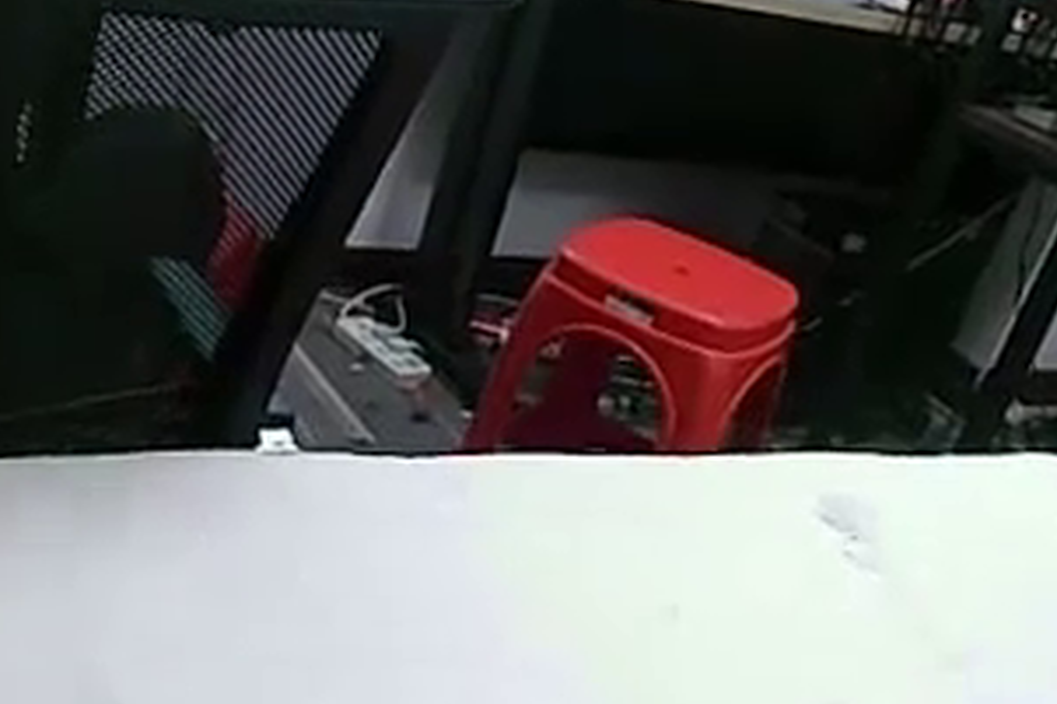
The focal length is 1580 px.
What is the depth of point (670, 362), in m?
1.674
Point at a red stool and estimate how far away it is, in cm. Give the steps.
Position in the image: (652, 292)
Opposite edges: (509, 334), (792, 334)
Span in the image = 792 − 509 = 283 px
Real span ≈ 30.9 cm
Depth = focal length × real span / span in the image = 1580 × 30.9 / 283 = 172.5 cm
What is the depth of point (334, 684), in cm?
49.3
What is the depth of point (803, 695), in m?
0.546
